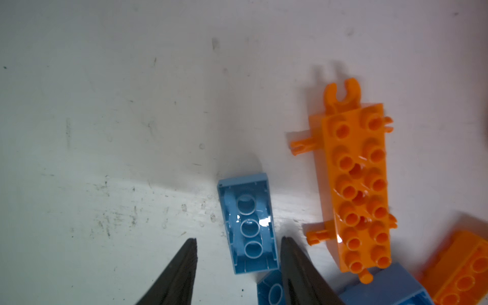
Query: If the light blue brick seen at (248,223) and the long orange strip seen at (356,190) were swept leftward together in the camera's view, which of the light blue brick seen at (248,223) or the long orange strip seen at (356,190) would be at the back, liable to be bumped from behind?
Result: the long orange strip
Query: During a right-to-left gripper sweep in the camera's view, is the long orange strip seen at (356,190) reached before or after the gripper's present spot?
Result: before
